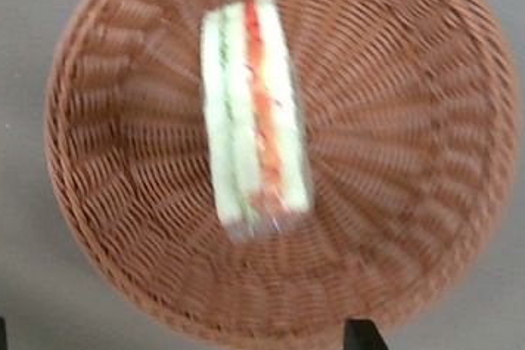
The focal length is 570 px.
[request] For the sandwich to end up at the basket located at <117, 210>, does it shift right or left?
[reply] left
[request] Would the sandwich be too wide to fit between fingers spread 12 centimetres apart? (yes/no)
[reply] no
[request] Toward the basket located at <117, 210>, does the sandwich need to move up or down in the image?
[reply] down
